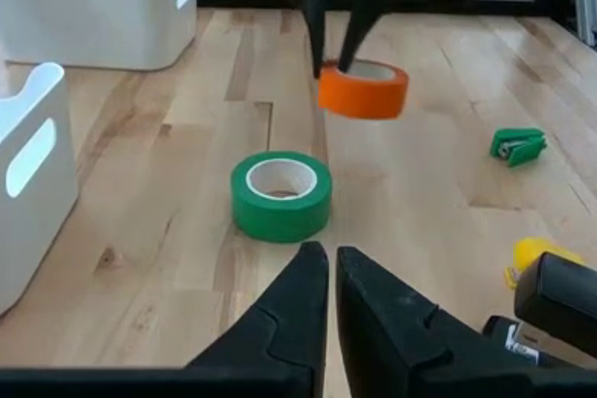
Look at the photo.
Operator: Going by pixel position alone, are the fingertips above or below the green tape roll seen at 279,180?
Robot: below
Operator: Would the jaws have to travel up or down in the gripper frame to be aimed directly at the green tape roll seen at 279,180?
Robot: down
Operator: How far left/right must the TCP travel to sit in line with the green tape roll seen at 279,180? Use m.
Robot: 0.015 to the left
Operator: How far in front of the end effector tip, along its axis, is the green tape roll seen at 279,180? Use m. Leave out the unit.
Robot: 0.202
